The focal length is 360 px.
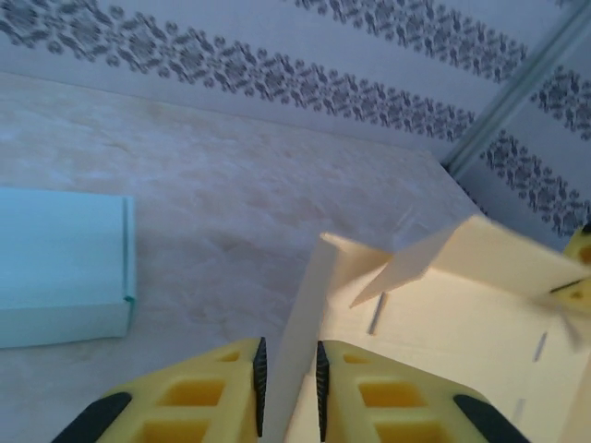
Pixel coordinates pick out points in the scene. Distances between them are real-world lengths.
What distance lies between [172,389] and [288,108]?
21.26 inches

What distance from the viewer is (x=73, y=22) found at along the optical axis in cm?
39.6

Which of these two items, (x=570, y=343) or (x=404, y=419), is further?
(x=570, y=343)

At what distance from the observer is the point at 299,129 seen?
59.4cm

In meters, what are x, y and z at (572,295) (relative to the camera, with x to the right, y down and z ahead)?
(0.152, 0.038, 0.192)

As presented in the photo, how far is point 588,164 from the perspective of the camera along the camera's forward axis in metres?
0.58

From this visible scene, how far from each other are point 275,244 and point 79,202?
0.19 meters

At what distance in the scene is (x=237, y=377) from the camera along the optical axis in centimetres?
7.0

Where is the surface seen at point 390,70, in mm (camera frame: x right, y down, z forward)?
(160, -244, 572)

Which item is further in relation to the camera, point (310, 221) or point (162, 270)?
point (310, 221)

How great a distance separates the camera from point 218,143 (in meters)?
0.48

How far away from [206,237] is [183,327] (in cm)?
9.9

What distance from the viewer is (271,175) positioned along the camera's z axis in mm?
472

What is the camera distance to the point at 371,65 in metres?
0.56

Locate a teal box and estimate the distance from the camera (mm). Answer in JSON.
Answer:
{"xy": [58, 268], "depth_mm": 232}

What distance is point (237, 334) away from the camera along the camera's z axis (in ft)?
0.97

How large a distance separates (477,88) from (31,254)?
0.72m

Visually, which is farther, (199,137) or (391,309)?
(199,137)
